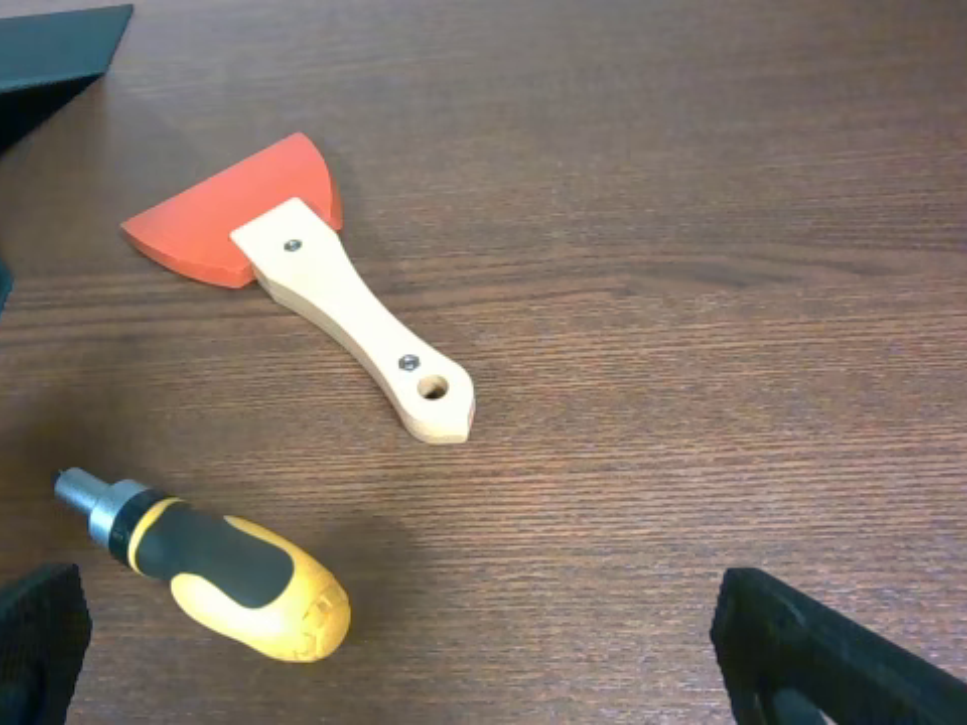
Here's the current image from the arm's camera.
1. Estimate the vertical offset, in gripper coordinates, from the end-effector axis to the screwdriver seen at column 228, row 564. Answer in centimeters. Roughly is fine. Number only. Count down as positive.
5
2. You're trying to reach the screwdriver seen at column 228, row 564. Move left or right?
left
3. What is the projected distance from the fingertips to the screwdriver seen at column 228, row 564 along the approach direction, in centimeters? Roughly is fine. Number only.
6
